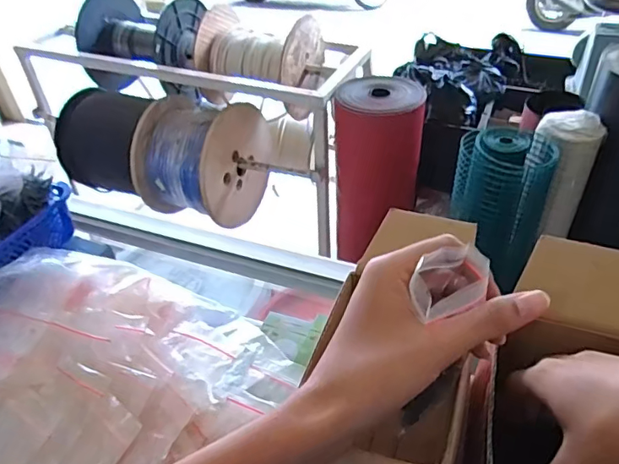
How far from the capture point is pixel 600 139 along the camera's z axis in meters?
0.982

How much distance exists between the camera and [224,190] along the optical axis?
1.435 meters

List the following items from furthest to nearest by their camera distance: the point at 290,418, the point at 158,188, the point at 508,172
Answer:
the point at 158,188, the point at 508,172, the point at 290,418

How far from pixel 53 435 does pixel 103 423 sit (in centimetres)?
3.6

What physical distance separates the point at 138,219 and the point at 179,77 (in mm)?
913

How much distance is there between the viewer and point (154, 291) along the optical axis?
0.404m

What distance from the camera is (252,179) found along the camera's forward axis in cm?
153.4

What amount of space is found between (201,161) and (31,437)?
3.392 ft

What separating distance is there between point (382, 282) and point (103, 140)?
5.485 feet

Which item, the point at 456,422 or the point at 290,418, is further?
the point at 456,422

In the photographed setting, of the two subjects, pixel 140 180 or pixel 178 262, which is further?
pixel 140 180

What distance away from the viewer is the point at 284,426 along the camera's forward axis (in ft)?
0.715

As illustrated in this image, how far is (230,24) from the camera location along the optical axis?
1.525m

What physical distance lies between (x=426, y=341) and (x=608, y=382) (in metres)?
0.081

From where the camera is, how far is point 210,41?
1.452 m

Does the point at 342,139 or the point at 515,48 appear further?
the point at 515,48

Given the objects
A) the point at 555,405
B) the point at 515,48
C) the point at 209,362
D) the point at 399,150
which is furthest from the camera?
the point at 515,48

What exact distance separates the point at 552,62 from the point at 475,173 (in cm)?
110.4

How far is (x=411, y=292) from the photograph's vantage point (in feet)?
0.775

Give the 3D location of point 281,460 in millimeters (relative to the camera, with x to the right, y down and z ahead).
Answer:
(-12, 100, 221)

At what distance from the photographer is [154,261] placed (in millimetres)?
1022

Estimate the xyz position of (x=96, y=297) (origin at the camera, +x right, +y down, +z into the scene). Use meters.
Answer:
(-0.165, 0.051, 0.401)

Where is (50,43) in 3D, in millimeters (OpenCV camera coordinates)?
(-847, -615, 1729)
